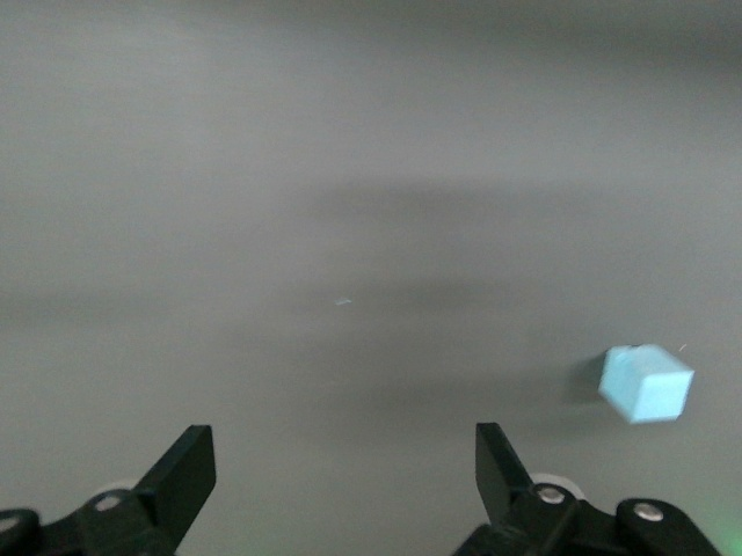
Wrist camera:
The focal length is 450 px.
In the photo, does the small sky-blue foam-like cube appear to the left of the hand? no
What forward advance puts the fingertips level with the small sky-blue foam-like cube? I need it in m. approx. 0.302 meters
